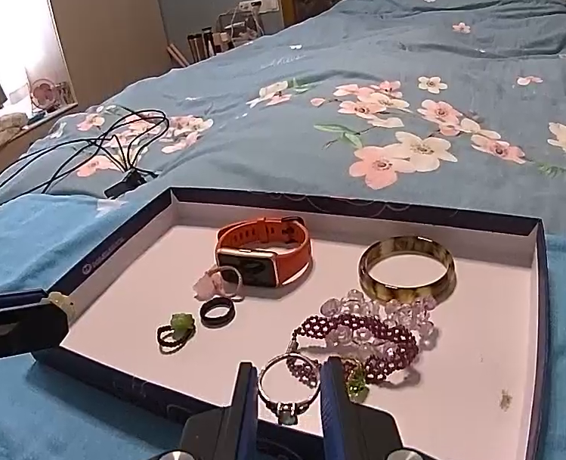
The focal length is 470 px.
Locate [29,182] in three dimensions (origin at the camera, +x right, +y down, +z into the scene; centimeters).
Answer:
(-52.7, -10.6, 86.2)

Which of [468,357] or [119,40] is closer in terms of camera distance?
[468,357]

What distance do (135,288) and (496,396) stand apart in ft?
0.83

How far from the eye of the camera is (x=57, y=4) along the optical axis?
211.5cm

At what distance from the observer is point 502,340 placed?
231 mm

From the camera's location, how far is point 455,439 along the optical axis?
18.5cm

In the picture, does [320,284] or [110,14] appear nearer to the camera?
[320,284]

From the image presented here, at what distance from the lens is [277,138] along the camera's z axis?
0.65 meters

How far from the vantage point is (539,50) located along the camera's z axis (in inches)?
50.55

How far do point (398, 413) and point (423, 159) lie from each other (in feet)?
1.36

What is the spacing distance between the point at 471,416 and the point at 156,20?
3.09 meters

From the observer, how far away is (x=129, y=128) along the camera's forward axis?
1062 millimetres

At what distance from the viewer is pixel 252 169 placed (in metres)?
0.60

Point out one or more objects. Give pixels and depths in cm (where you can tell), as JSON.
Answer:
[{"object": "silver ring", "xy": [286, 390]}, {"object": "shallow tray", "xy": [541, 344], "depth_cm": 19.4}]

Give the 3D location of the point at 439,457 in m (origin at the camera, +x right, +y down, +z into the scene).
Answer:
(0.070, 0.099, 0.179)

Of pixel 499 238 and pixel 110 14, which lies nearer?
pixel 499 238

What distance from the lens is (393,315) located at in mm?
250

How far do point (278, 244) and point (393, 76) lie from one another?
2.204 ft
